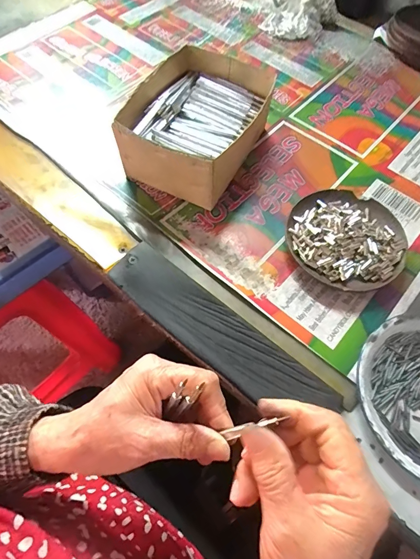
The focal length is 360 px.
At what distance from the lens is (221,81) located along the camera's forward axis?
1.351 ft

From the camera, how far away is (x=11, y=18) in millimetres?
536

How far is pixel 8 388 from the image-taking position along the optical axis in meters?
0.28

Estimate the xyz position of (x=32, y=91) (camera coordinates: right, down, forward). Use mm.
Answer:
(-231, -245, 469)

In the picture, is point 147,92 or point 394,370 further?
point 147,92

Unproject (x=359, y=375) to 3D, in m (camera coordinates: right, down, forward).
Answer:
(0.122, 0.078, 0.294)

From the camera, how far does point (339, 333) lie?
321 millimetres

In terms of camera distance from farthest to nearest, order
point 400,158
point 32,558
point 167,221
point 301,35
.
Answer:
point 301,35, point 400,158, point 167,221, point 32,558

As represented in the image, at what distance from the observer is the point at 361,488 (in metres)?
0.19

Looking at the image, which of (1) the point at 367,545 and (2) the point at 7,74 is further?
(2) the point at 7,74

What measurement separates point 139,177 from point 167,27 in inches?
11.70

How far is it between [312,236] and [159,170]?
0.17 metres

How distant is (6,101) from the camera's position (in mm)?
464

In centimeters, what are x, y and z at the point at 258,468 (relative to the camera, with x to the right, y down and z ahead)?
(2.6, 10.3, 19.7)

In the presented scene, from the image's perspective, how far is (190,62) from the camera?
405 millimetres

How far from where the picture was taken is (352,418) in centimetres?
29.1

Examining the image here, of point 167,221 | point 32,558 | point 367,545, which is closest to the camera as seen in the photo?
point 367,545

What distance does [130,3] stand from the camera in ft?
1.85

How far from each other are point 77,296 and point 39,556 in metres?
0.87

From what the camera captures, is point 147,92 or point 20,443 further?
point 147,92

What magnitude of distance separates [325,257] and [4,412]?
293mm

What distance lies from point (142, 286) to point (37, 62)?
1.258 feet

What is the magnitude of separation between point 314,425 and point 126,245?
0.786ft
